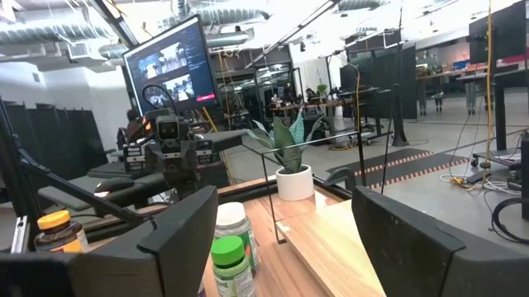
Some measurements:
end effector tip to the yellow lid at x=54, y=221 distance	40.9 cm.
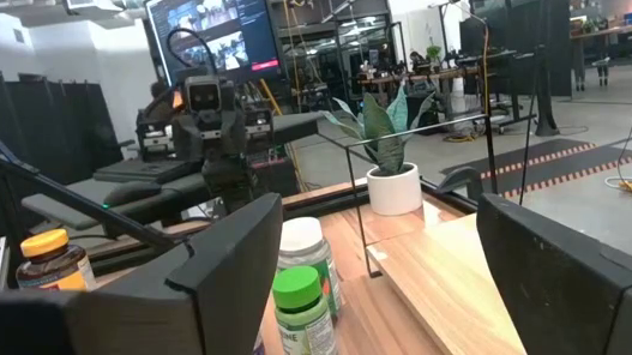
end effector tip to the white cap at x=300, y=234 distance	31.6 cm.
